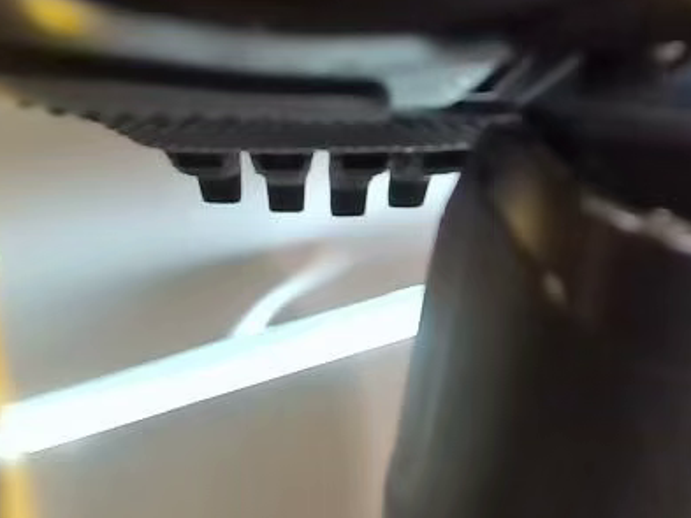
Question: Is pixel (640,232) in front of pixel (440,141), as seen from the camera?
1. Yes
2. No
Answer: 1. Yes

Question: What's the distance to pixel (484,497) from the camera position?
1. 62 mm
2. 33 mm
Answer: 1. 62 mm

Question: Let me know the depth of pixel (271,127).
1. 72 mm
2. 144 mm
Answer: 1. 72 mm

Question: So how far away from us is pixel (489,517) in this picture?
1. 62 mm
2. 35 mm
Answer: 1. 62 mm

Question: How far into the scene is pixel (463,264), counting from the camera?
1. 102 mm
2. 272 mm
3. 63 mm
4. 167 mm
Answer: 3. 63 mm

